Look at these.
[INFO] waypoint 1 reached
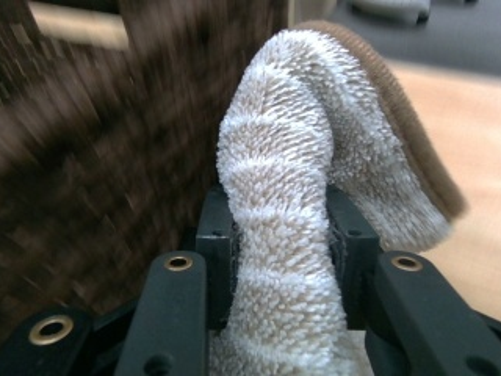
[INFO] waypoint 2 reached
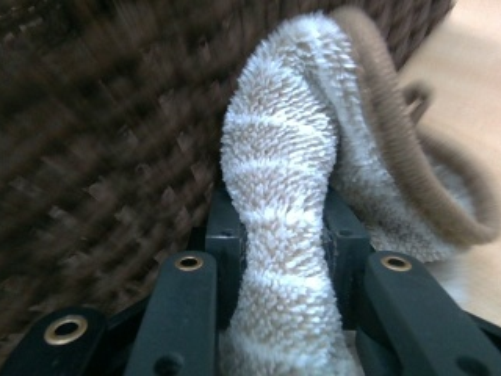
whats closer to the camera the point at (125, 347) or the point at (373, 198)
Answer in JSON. {"value": "point at (125, 347)"}
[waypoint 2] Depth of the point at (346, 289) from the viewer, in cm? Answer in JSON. {"value_cm": 7.8}
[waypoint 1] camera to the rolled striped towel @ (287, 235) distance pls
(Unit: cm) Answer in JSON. {"value_cm": 8.0}
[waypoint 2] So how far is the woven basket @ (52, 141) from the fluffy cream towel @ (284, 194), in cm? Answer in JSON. {"value_cm": 5.1}
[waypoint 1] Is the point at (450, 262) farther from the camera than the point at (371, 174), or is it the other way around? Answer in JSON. {"value": "point at (450, 262)"}
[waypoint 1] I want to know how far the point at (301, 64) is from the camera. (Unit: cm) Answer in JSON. {"value_cm": 8.5}
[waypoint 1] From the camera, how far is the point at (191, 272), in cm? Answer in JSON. {"value_cm": 6.8}
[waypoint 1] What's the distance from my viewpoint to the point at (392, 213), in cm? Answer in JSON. {"value_cm": 10.2}
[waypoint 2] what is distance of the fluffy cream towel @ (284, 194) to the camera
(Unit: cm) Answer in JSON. {"value_cm": 8.2}
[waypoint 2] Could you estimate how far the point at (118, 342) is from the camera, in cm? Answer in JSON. {"value_cm": 6.2}
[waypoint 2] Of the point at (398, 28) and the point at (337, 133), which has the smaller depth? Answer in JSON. {"value": "point at (337, 133)"}
